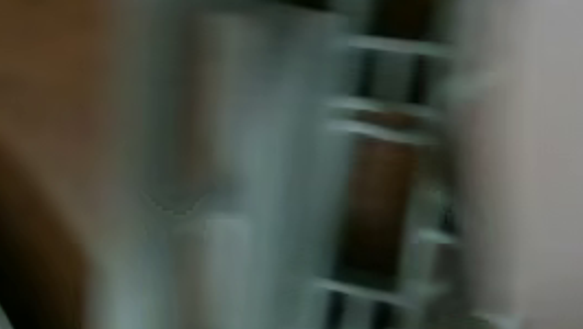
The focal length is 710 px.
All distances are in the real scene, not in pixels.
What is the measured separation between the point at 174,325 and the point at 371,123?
84mm

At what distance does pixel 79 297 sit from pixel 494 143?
159 millimetres

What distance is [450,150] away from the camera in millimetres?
186

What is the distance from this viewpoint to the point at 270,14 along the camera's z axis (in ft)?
0.482

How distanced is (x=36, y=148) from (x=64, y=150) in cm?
1.3

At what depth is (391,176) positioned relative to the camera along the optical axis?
0.648 feet

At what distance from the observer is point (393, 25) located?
18.8cm

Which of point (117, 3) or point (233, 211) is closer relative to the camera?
point (233, 211)

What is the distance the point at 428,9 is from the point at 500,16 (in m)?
0.020

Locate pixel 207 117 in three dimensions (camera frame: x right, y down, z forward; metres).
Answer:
(-0.015, -0.008, 0.130)

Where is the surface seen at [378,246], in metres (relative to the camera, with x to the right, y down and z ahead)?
(0.024, 0.024, 0.201)

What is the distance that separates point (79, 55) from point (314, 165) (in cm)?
10.7

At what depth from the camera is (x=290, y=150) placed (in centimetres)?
16.6

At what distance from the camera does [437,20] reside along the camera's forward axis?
7.22 inches

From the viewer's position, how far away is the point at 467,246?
18.7 centimetres

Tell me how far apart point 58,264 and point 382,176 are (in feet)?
0.431

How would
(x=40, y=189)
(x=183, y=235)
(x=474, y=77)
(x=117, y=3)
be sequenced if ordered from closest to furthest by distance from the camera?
(x=183, y=235) < (x=474, y=77) < (x=117, y=3) < (x=40, y=189)

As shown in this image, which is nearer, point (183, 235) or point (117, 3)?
point (183, 235)

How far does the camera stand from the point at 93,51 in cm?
24.1

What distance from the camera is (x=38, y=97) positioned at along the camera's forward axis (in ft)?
0.826

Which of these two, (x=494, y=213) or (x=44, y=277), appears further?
(x=44, y=277)

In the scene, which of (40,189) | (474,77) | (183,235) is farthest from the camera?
(40,189)

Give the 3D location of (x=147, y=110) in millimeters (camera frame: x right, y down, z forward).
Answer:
(-24, -9, 117)
